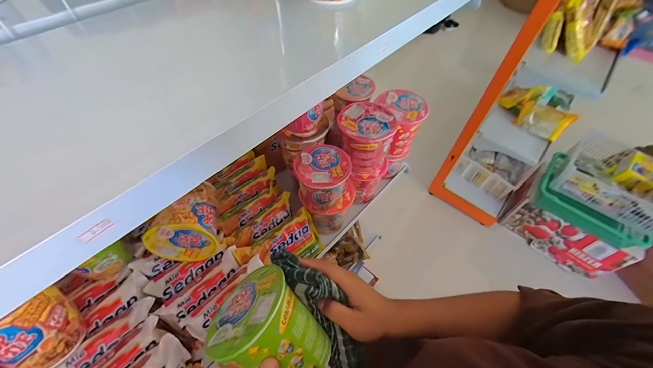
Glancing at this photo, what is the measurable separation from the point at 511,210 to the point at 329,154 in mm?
1441

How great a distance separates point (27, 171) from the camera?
1.490ft

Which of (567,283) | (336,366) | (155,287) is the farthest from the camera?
(567,283)

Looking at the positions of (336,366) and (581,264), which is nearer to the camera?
(336,366)

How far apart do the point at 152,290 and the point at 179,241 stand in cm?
10.0

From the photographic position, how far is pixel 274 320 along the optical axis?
27.2 centimetres

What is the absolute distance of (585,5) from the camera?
1.113m

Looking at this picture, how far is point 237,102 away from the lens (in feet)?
1.942

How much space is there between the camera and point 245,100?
0.587 metres

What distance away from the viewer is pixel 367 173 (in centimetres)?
56.0

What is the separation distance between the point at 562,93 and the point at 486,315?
57.22 inches

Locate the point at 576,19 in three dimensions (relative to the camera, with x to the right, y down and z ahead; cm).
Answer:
(97.4, -64.0, 109.7)

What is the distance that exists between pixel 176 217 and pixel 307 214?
0.218m

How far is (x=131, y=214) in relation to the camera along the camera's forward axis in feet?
0.577

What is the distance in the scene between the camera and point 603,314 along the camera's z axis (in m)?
0.244

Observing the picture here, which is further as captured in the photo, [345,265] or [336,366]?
[345,265]

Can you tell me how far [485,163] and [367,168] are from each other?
1458 millimetres

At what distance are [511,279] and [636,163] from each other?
88.0 centimetres

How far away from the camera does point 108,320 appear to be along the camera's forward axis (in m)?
0.424

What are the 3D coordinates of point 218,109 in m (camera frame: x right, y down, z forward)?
(-0.230, -0.159, 0.599)

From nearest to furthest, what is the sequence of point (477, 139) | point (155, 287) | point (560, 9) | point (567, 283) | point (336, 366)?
point (336, 366) → point (155, 287) → point (560, 9) → point (477, 139) → point (567, 283)

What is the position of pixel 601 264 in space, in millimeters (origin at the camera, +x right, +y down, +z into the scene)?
(1352, 397, 1390)

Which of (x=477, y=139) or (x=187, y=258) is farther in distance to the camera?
(x=477, y=139)
